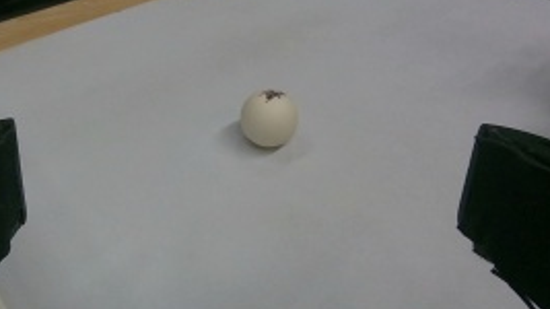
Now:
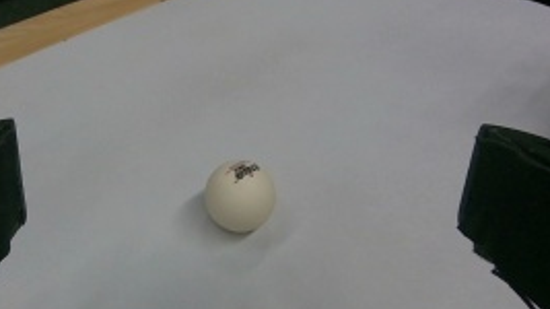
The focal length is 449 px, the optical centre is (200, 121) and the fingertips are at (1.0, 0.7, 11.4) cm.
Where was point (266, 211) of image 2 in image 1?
[290, 130]
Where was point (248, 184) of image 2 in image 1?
[276, 104]
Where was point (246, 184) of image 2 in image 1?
[275, 104]
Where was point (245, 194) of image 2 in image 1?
[274, 112]
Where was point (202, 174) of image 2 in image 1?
[235, 108]
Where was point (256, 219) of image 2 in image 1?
[283, 134]
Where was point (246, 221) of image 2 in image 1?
[275, 135]
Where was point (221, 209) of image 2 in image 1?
[254, 125]
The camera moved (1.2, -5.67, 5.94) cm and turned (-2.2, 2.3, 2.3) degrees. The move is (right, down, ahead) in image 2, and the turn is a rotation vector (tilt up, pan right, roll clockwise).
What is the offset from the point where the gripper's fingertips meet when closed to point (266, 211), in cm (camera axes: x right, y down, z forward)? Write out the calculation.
Match in image 1: (290, 130)
Lens distortion: small
With the camera's turn undone = (290, 130) rotated by (2.2, -2.3, -2.3) degrees = (271, 110)
Disparity in y = 110 - 211 = -101 px
Pixels from centre = 110 - 121 = -11 px
Depth = (focal length × move down - pixels from centre × move ahead) / disparity = (449 × (-5.67) - (-11) × 5.94) / (-101) = (-2545.83 - (-65.34)) / (-101) = -2480.49 / (-101) = 24.6 cm
Right of the camera = (x - centre x) × depth / focal length = (266 - 200) × 24.6 / 449 = 3.6 cm
Down from the camera = (y - centre y) × depth / focal length = (211 - 121) × 24.6 / 449 = 4.9 cm
Offset = (right, down, depth) - fingertips = (3.6, 4.9, 24.6) - (1.0, 0.7, 11.4) = (2.6, 4.2, 13.2) cm
Would the fingertips close on that exact spot? no
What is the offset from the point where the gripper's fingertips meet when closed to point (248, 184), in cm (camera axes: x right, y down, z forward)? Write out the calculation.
Match in image 1: (276, 104)
Lens distortion: small
With the camera's turn undone = (276, 104) rotated by (2.2, -2.3, -2.3) degrees = (257, 84)
Disparity in y = 84 - 184 = -100 px
Pixels from centre = 84 - 121 = -37 px
Depth = (focal length × move down - pixels from centre × move ahead) / disparity = (449 × (-5.67) - (-37) × 5.94) / (-100) = (-2545.83 - (-219.78)) / (-100) = -2326.05 / (-100) = 23.3 cm
Right of the camera = (x - centre x) × depth / focal length = (248 - 200) × 23.3 / 449 = 2.5 cm
Down from the camera = (y - centre y) × depth / focal length = (184 - 121) × 23.3 / 449 = 3.3 cm
Offset = (right, down, depth) - fingertips = (2.5, 3.3, 23.3) - (1.0, 0.7, 11.4) = (1.5, 2.6, 11.9) cm
Would the fingertips close on that exact spot? no
